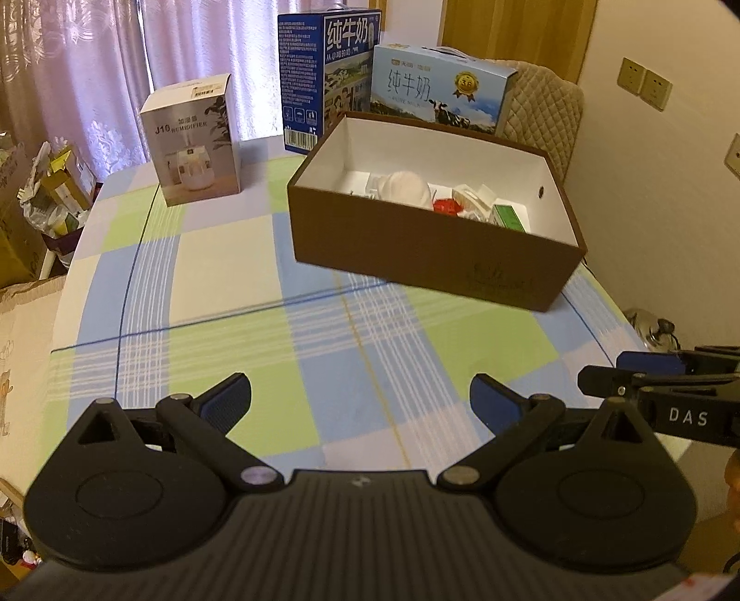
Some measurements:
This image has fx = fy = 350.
Operator: Compute the depth of the tabletop located at x=222, y=296 in camera coordinates. I need it in millimeters.
Robot: ~400 mm
Operator: Compute the depth of the point at x=93, y=145 in camera coordinates. I need it in millimeters.
Robot: ~1115 mm
Operator: Compute the depth of the point at x=458, y=162 in camera coordinates. I need it in millimeters.
Robot: ~527 mm
Operator: Compute the depth of the point at x=315, y=264 in camera coordinates. I need it in millimeters.
Robot: ~436 mm
